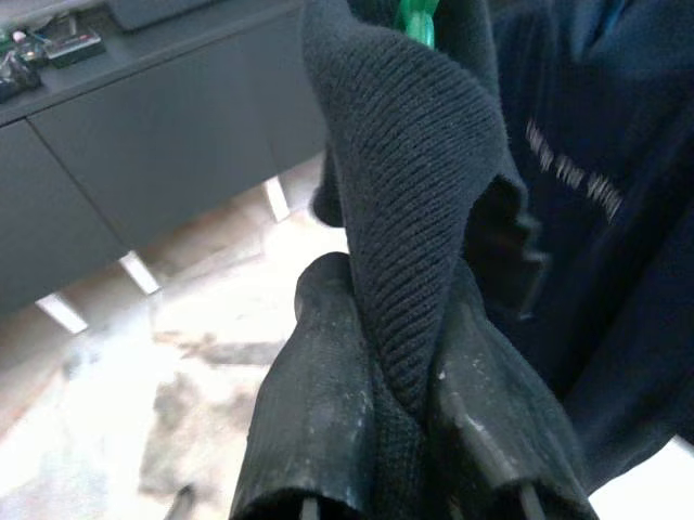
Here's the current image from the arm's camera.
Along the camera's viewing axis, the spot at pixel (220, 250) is 44.9 inches out.
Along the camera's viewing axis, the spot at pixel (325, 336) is 2.4 inches out.
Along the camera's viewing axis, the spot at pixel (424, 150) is 2.4 inches out.
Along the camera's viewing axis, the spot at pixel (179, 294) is 41.8 inches out.
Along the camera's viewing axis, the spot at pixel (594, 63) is 9.0 inches out.
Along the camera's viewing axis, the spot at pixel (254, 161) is 35.9 inches out.
